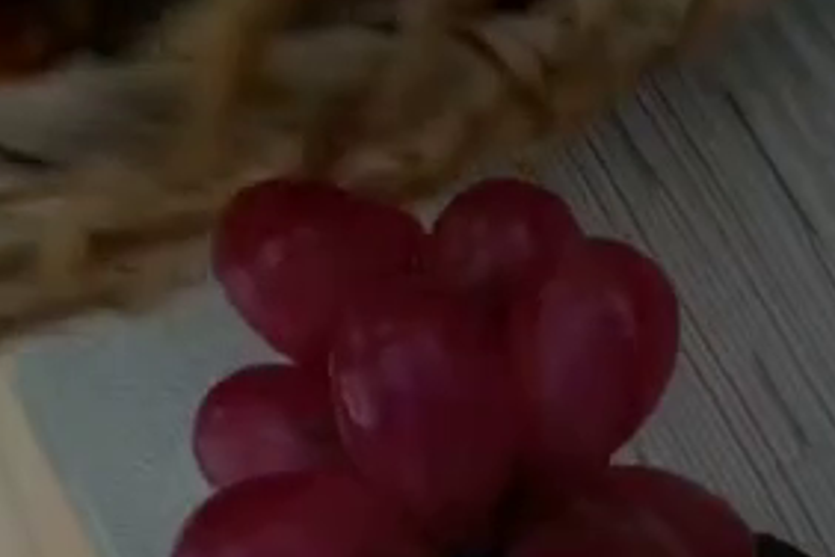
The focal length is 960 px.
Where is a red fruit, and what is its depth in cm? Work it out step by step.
Location: (312, 247)
Edge pixels: (239, 313), (359, 198)
Size in pixels = √((359 - 239)² + (313 - 198)²) = 166 px
True size ≈ 1.8 cm
Depth = focal length · true size / size in pixels = 960 · 1.8 / 166 = 10.4 cm
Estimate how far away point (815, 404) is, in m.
0.169
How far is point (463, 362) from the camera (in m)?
0.091
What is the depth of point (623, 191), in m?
0.179
